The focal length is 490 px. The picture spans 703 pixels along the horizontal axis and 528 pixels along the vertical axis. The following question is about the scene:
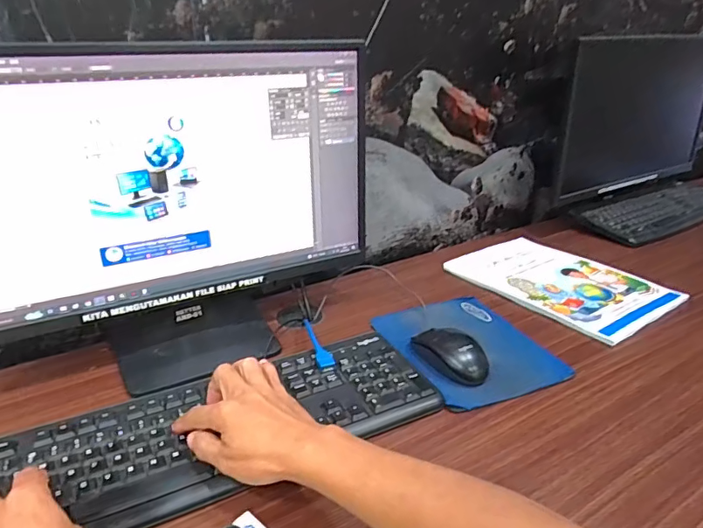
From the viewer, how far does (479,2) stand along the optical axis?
830 mm

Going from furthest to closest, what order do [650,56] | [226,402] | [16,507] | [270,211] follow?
1. [650,56]
2. [270,211]
3. [226,402]
4. [16,507]

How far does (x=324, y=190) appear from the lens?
64.5cm

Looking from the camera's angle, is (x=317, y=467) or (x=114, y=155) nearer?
(x=317, y=467)

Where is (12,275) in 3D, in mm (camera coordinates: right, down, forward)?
(-353, 12, 497)

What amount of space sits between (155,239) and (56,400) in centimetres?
21.4

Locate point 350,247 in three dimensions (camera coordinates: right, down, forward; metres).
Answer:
(-0.002, -0.023, 0.692)

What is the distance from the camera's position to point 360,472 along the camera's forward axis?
1.118 ft

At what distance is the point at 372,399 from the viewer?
0.512 metres

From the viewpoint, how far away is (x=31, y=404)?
0.541 m

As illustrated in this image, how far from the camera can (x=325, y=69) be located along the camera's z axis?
59.0cm

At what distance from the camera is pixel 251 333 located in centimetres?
64.3

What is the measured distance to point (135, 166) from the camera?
521mm

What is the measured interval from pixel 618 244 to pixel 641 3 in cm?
55.2

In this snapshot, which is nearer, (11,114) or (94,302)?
(11,114)

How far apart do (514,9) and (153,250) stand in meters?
0.754

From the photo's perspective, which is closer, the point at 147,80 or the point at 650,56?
the point at 147,80

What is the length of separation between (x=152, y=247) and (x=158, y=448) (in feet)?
0.739

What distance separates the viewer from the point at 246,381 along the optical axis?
0.448 metres

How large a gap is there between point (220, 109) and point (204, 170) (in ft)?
0.234

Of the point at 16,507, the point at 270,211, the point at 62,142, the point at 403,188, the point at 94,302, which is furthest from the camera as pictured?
the point at 403,188

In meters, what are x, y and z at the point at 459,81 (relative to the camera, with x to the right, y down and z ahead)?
(0.190, -0.320, 0.863)

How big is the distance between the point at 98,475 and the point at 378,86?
2.126 ft
